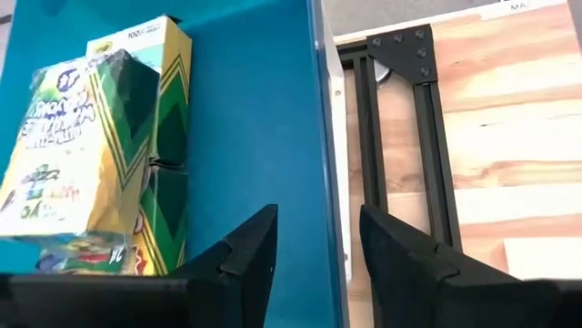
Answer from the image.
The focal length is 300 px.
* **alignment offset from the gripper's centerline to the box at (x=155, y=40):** 10 centimetres left, 6 centimetres up
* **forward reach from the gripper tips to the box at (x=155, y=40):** 10 centimetres
